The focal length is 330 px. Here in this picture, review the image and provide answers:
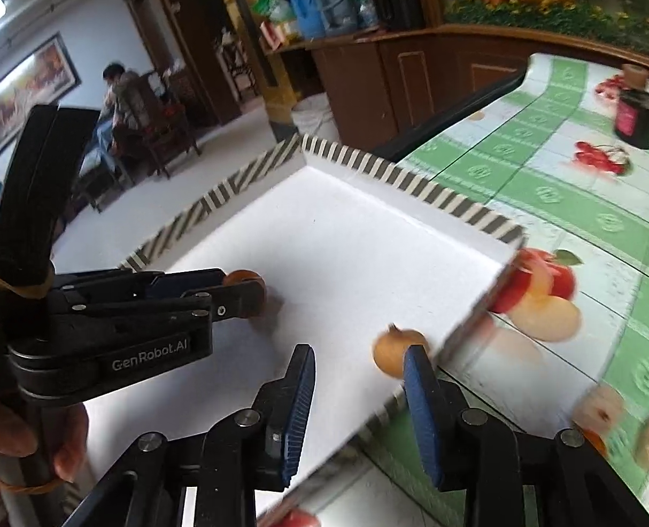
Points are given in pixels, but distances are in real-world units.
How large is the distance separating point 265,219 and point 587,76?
1.566 ft

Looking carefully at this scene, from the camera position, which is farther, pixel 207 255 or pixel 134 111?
pixel 134 111

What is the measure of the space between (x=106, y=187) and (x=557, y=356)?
3.98 metres

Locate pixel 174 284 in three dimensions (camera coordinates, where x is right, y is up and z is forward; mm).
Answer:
(-90, -12, 182)

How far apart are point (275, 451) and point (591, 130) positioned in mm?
425

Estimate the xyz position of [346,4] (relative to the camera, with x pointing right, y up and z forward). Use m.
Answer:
(0.063, 1.118, 1.099)

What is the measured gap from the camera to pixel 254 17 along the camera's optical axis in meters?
1.50

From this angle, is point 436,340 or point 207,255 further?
point 207,255

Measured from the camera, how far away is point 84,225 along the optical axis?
290.3 cm

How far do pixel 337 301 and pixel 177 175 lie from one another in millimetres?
2904

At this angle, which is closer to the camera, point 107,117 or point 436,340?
point 436,340

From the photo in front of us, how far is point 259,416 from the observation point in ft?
0.26

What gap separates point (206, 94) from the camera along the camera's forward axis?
10.011 feet

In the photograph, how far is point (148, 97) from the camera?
7.401 ft

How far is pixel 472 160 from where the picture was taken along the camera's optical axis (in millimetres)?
280

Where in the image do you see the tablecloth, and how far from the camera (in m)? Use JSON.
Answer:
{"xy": [538, 191], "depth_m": 0.227}

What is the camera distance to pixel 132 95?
2.13 m

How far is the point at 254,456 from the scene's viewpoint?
0.07m
